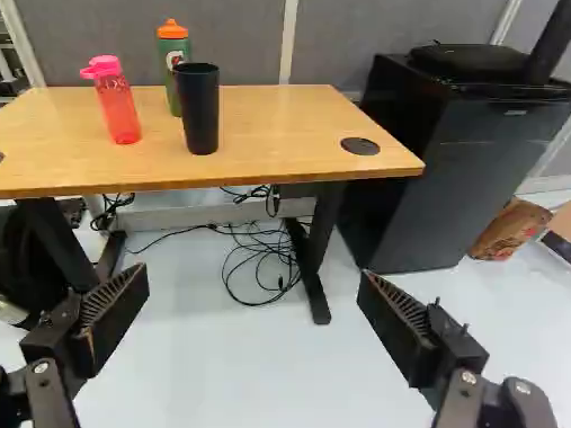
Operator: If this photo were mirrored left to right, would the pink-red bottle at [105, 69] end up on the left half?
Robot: no
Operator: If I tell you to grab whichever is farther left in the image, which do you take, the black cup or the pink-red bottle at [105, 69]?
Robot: the pink-red bottle
